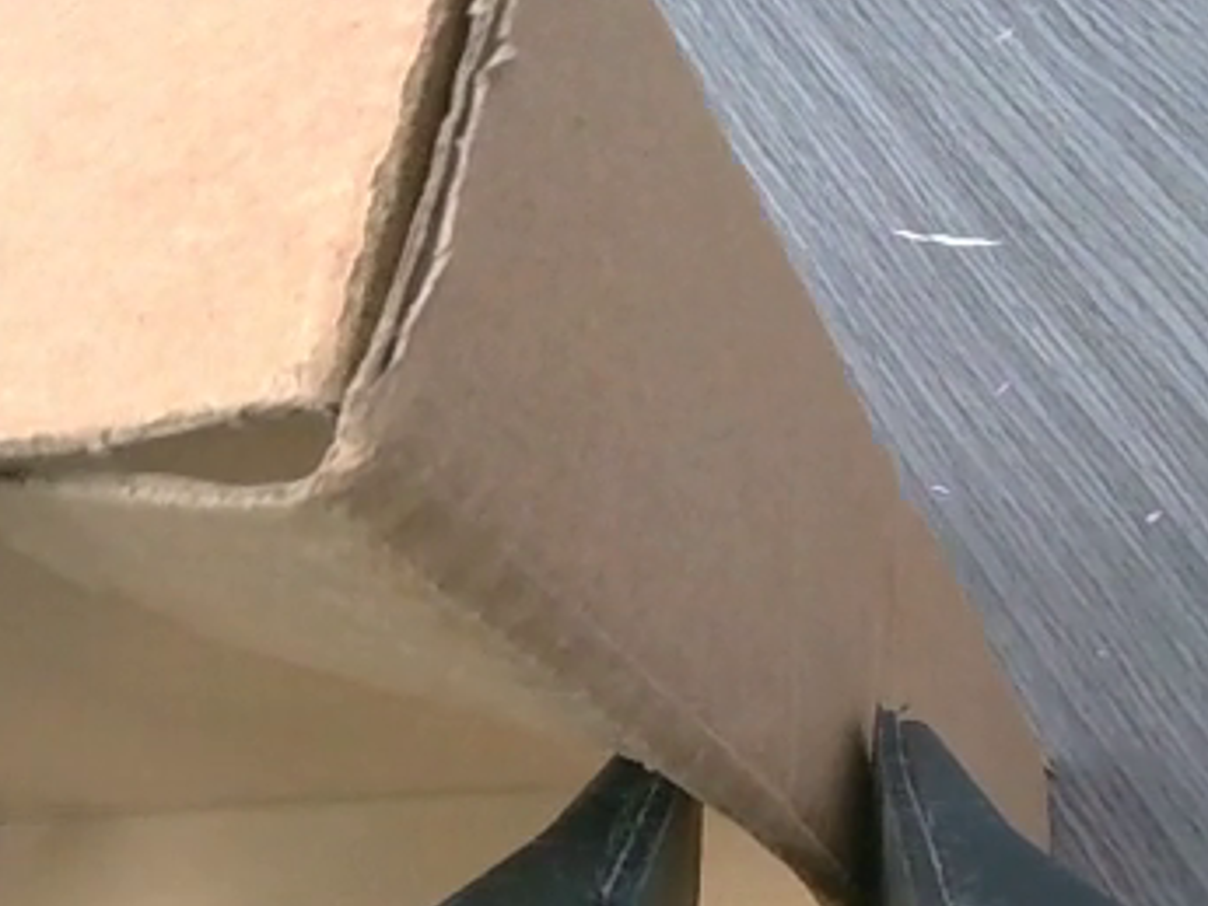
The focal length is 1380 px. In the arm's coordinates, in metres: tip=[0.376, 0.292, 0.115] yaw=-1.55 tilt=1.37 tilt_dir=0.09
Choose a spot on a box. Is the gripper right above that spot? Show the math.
Box: at (250, 453)
Where the gripper would land: (777, 736)
Gap right in the picture ≈ -0.003 m
Gap up in the picture ≈ -0.012 m (measured parallel to the ground, though from here the point appears above the landing spot)
Picture right, in the arm's axes = (cos(yaw), sin(yaw)) = (cos(-1.55), sin(-1.55)) = (0.021, -1.000)
Picture up, in the arm's axes = (-sin(yaw), cos(yaw)) = (1.000, 0.021)
Move = gap right × picture right + gap up × picture up = -0.003 × (0.021, -1.000) + (-0.012) × (1.000, 0.021) = (-0.012, 0.003) m
Goal = tip + move = (0.376, 0.292) + (-0.012, 0.003) = (0.364, 0.295) m
Distance to move = √((-0.012)² + 0.003²) = 0.012 m
Lined up (within 0.02 m)? 0.012 < 0.02, so yes
